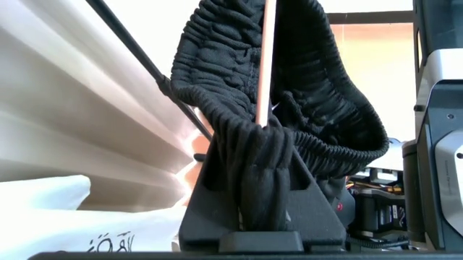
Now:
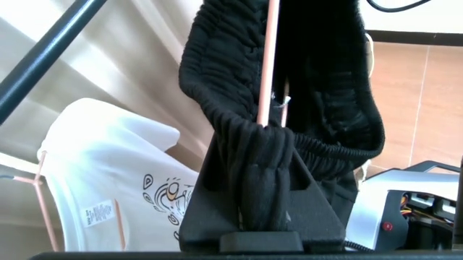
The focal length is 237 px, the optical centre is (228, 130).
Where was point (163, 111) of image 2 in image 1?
[75, 145]
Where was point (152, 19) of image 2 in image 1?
[23, 31]
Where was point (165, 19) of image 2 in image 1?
[47, 29]
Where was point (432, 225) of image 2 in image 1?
[372, 195]
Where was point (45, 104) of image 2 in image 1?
out of view
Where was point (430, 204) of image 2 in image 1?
[368, 174]
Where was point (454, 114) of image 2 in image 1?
[372, 86]
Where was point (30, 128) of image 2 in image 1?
out of view
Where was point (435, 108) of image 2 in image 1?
[356, 83]
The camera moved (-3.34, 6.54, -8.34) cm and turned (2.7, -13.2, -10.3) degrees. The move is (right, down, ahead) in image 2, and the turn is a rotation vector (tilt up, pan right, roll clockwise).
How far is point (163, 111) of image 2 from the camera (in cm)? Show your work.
In image 1: (75, 145)
Lens distortion: small
Without the rotation = (75, 145) rotated by (-2.7, 13.2, 10.3) degrees = (142, 134)
Shift in y = 134 − 111 = 23 px
Pixels from centre = 134 − 130 = 4 px
Depth = (focal length × move down − pixels from centre × move ahead) / shift = (237 × 6.54 − 4 × (-8.34)) / 23 = (1549.98 − (-33.36)) / 23 = 1583.34 / 23 = 68.8 cm
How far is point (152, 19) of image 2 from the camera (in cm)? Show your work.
In image 1: (23, 31)
Lens distortion: small
Without the rotation = (23, 31) rotated by (-2.7, 13.2, 10.3) degrees = (122, 31)
Shift in x = 122 − 152 = -30 px
Pixels from centre = 122 − 228 = -106 px
Depth = (focal length × move right − pixels from centre × move ahead) / shift = (237 × (-3.34) − (-106) × (-8.34)) / (-30) = (-791.58 − 884.04) / (-30) = -1675.62 / (-30) = 55.9 cm
